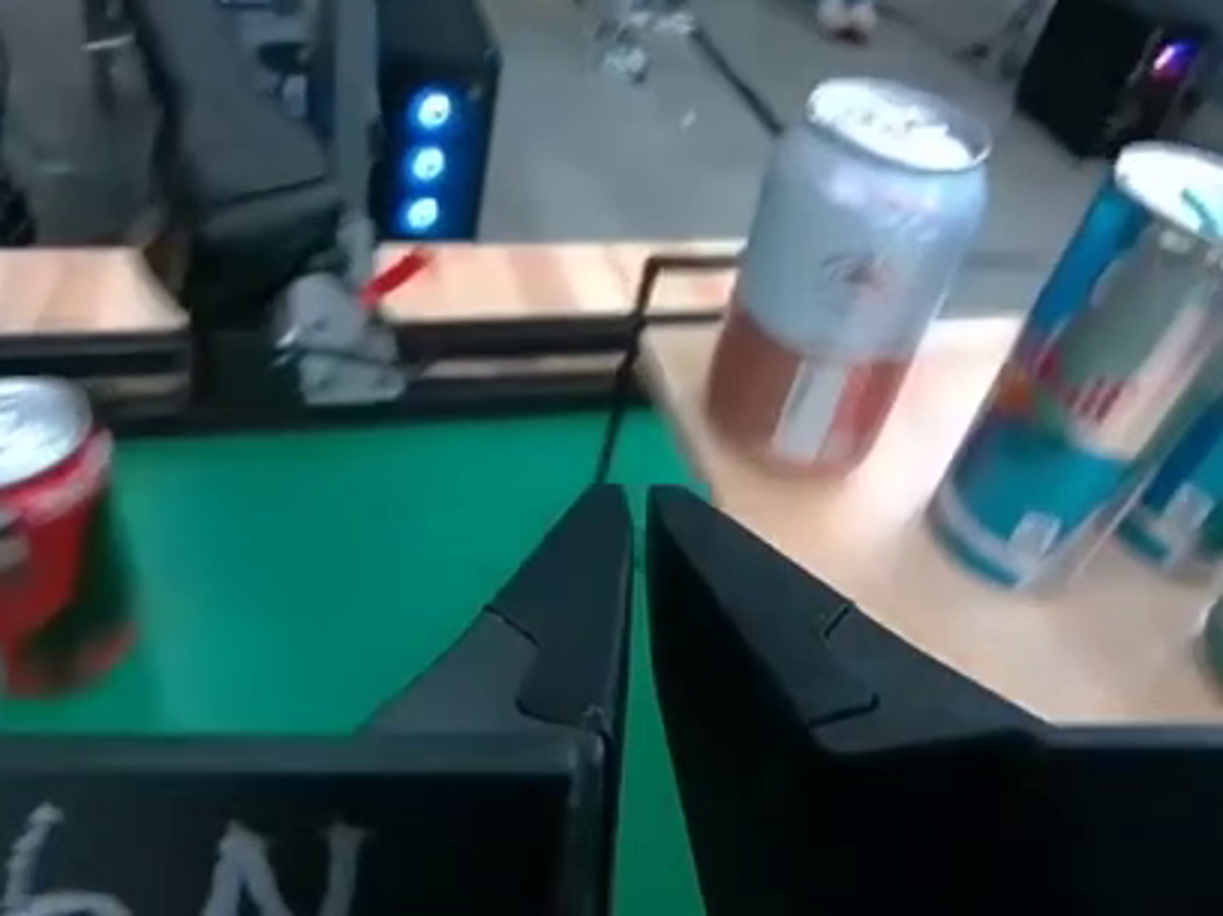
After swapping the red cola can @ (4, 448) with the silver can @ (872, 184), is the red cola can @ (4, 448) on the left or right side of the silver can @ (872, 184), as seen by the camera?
Right
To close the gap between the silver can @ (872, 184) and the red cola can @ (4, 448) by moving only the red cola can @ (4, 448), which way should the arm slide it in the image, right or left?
Right
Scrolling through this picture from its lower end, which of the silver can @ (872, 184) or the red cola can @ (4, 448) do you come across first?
The red cola can
